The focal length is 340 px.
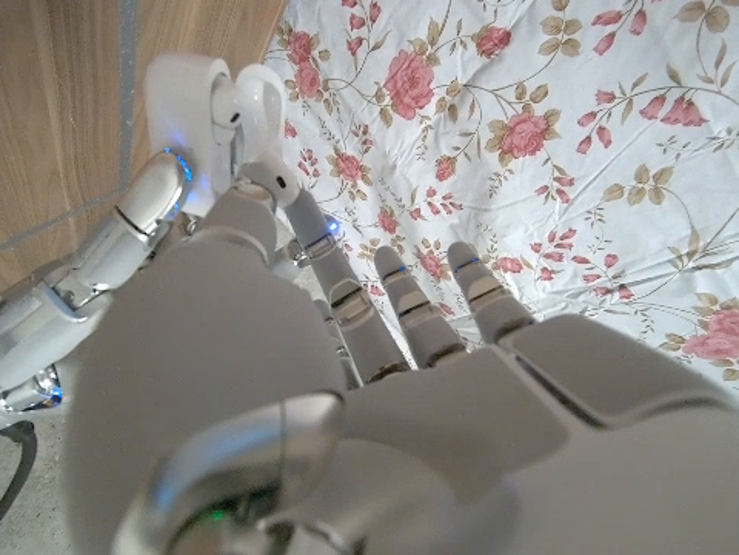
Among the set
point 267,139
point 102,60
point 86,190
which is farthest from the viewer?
point 86,190

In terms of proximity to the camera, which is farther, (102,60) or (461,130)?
(461,130)

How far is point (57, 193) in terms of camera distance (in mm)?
452

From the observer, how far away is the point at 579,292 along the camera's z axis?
0.57 metres

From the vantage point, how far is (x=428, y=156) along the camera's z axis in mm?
579

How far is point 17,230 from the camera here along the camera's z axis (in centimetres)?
44.5

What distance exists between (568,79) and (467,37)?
0.442 feet

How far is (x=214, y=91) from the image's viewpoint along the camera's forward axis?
12.9cm

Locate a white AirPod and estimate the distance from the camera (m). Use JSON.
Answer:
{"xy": [251, 102], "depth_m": 0.142}

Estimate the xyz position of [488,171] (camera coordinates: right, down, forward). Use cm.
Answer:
(17.8, -14.7, 53.8)

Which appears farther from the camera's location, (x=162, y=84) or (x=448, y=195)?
(x=448, y=195)

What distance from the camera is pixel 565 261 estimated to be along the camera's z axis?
0.55 meters

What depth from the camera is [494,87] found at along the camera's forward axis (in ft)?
1.57

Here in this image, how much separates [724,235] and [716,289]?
0.07 m

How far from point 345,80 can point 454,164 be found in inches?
8.77

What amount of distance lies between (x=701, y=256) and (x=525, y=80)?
30.0 centimetres

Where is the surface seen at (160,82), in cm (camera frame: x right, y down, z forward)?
(-8.1, -6.9, 12.9)

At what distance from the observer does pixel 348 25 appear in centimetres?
52.4
